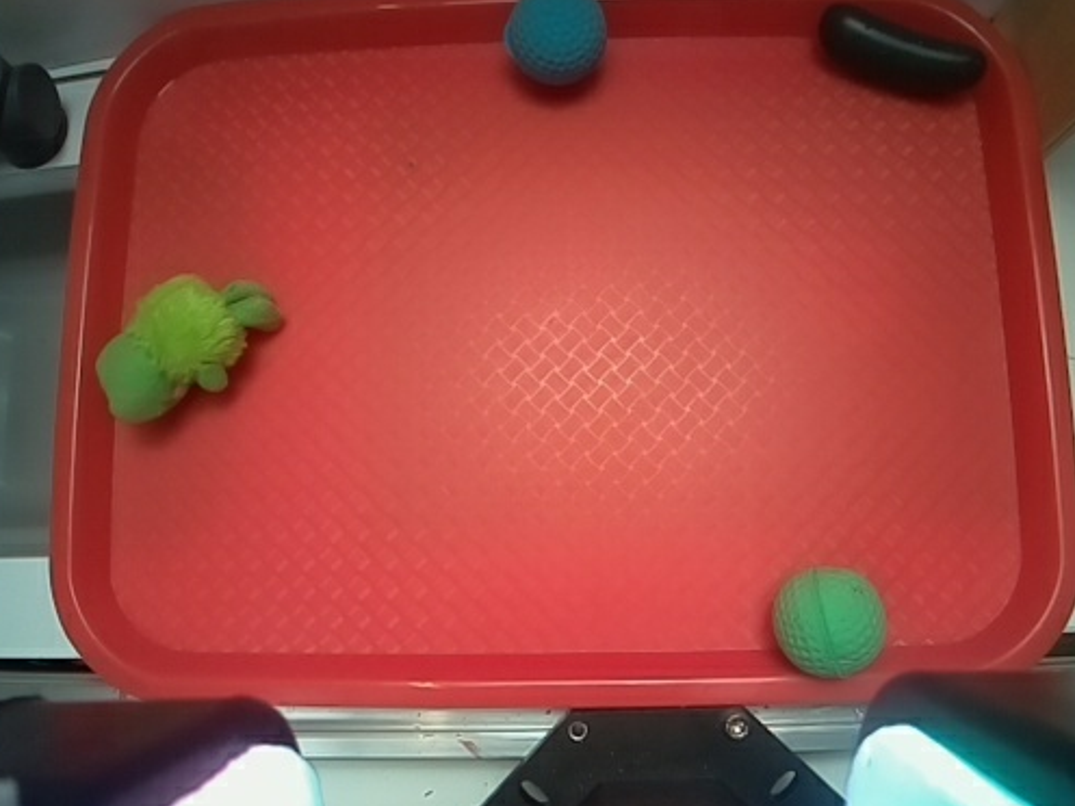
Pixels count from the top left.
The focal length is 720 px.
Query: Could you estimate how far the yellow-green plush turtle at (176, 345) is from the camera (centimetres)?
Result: 28.4
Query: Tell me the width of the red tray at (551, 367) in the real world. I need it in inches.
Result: 10.3
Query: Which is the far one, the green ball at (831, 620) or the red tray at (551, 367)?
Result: red tray
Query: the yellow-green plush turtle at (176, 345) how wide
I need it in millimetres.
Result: 49
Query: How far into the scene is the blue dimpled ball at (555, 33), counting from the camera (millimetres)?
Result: 294
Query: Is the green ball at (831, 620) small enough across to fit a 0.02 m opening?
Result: no
